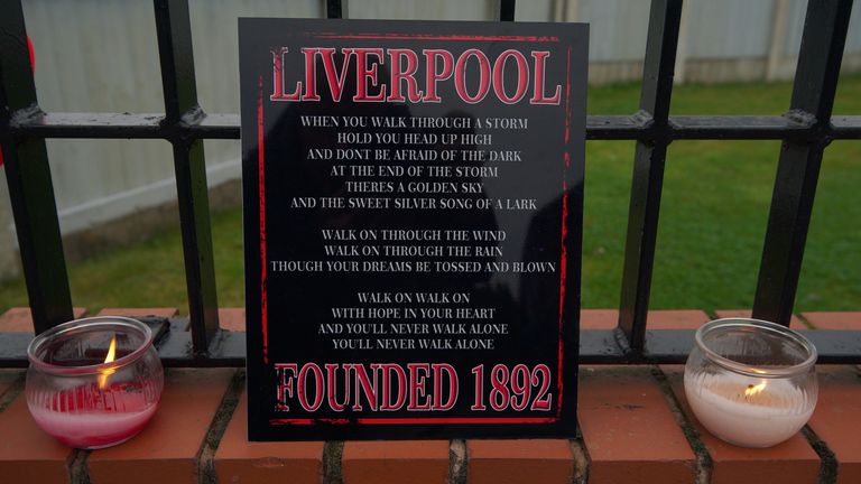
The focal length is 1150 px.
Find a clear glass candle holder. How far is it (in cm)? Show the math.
Pixel: (94, 381)
Edge pixels: (30, 410), (156, 353)
Span in the image = sqrt((156 - 30)^2 + (410 - 353)^2) = 138 px
Real span: about 8.1 cm
Depth = focal length * real span / span in the image = 1150 * 8.1 / 138 = 67.5 cm
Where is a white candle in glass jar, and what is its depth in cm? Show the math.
Pixel: (748, 408)
Edge pixels: (686, 396), (808, 418)
Span in the image = sqrt((808 - 686)^2 + (418 - 396)^2) = 124 px
Real span: about 7.3 cm
Depth = focal length * real span / span in the image = 1150 * 7.3 / 124 = 67.7 cm
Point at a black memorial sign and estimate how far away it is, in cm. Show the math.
Pixel: (410, 227)
Edge pixels: (410, 436), (414, 22)
Span in the image = sqrt((414 - 410)^2 + (436 - 22)^2) = 414 px
Real span: about 24.0 cm
Depth = focal length * real span / span in the image = 1150 * 24.0 / 414 = 66.7 cm
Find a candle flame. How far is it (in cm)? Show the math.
Pixel: (108, 360)
Edge pixels: (101, 389), (116, 335)
Span in the image = sqrt((116 - 101)^2 + (389 - 335)^2) = 56 px
Real span: about 3.4 cm
Depth = focal length * real span / span in the image = 1150 * 3.4 / 56 = 69.8 cm
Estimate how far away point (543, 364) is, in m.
0.686
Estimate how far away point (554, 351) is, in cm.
68.5
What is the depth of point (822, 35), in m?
0.689
